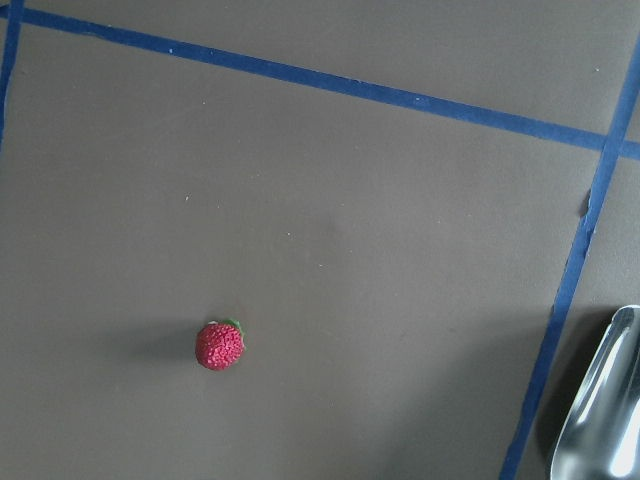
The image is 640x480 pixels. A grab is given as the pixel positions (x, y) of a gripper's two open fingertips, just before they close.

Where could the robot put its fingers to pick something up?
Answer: [[192, 316], [249, 368]]

